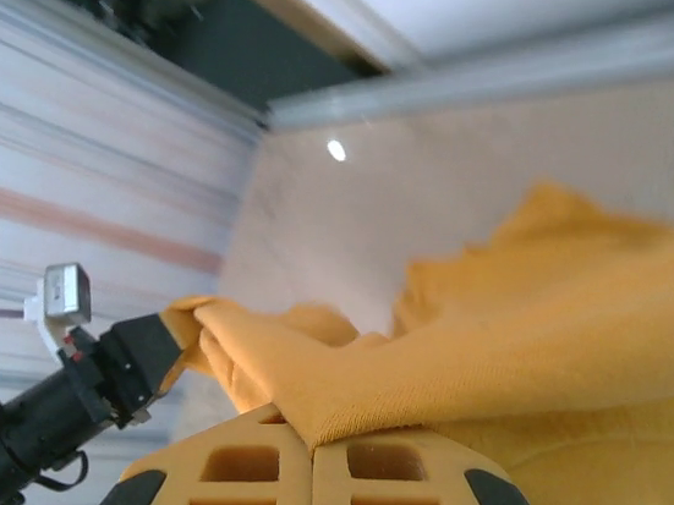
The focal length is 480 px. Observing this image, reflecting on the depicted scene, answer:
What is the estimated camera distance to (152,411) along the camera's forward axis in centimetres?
76.2

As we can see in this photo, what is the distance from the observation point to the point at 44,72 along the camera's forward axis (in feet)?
1.980

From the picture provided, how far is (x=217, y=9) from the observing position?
3114mm

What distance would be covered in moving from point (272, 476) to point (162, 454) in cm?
1.6

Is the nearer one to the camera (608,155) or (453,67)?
(608,155)

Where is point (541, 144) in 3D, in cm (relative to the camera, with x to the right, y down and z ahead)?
(17.5, -9.2, 41.8)

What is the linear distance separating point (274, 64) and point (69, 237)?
193.4 centimetres

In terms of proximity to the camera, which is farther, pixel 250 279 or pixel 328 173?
pixel 250 279

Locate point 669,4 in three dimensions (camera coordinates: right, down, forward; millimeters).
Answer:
(277, -207, 408)

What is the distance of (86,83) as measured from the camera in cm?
63.8

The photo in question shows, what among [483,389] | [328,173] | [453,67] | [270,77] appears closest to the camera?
[483,389]

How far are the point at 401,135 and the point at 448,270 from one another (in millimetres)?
178

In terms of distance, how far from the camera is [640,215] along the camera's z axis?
0.350 metres

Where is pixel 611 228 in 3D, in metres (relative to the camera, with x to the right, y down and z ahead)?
(0.199, -0.018, 0.358)

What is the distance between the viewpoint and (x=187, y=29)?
11.238 feet

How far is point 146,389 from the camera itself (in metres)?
0.343

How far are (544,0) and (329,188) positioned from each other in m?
0.300

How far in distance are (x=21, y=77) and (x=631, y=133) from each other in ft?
2.219

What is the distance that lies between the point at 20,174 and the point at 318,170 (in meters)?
0.390

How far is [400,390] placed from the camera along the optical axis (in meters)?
0.084

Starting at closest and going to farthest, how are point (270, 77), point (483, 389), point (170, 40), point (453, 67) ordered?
point (483, 389)
point (453, 67)
point (270, 77)
point (170, 40)

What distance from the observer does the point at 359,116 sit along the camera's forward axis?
1.970ft
